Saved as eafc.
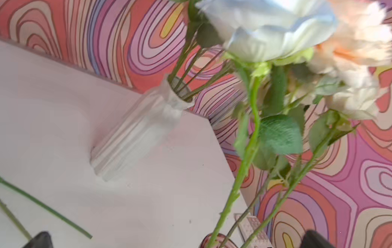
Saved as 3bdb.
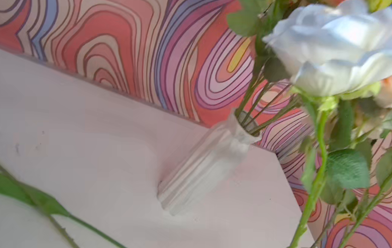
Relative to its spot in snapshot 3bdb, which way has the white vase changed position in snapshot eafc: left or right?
left
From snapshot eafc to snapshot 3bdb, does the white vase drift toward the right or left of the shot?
right
